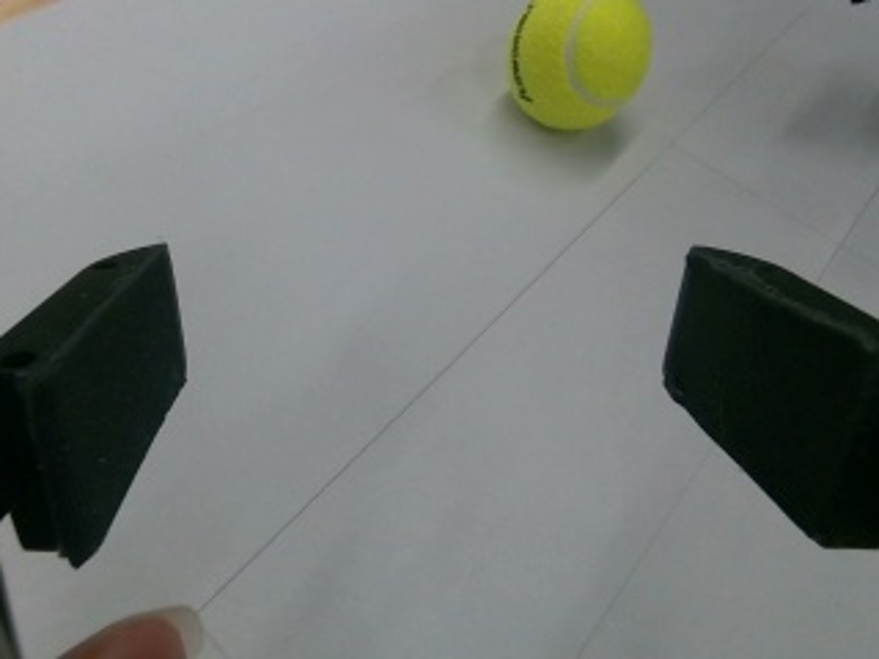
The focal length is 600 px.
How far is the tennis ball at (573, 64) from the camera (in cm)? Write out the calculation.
True size ≈ 5.9 cm
Endpoints: (512, 64), (646, 64)
Size in pixels = 646 - 512 = 134 px
Distance from the camera = focal length * true size / size in pixels = 600 * 5.9 / 134 = 26.4 cm
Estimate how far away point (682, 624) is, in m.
0.186
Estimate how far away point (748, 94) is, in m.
0.339
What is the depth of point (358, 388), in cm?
21.9
